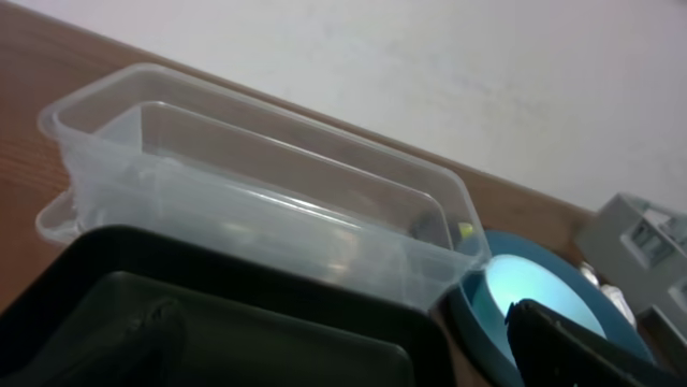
the black tray at (284, 331) alignment move from the tool axis	4.6 cm to the left; 13.8 cm down
the black tray at (284, 331) forward separation from the jaw tips along the gripper's pointing direction	12.1 cm
